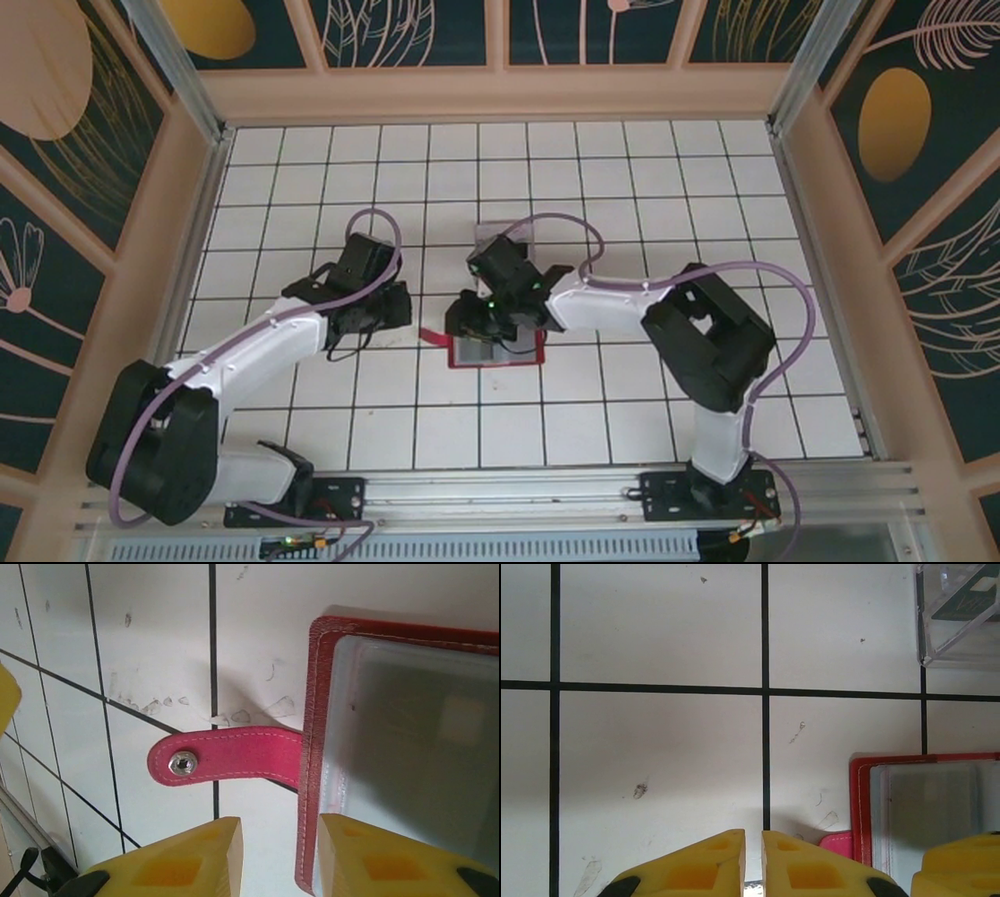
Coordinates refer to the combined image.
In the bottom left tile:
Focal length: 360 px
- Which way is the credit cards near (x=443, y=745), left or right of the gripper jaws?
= right
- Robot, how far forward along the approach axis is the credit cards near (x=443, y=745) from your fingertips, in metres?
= 0.006
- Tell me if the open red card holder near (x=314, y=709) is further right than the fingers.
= yes
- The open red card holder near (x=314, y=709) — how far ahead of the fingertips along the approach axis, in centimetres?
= 3.2
